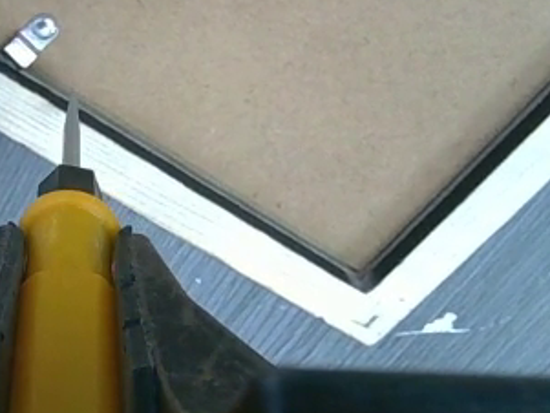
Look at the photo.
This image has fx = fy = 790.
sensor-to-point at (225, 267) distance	25.4 centimeters
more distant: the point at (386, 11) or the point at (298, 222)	the point at (298, 222)
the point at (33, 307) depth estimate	10.7 centimeters
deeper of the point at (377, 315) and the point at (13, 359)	the point at (377, 315)
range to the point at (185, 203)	23.0 centimeters
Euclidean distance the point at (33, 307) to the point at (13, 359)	1.3 centimeters
